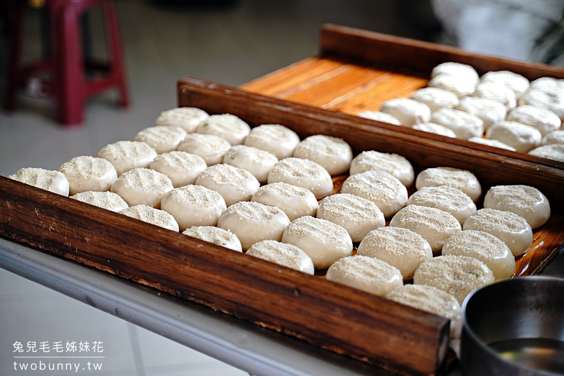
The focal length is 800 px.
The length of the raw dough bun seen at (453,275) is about 0.072m.
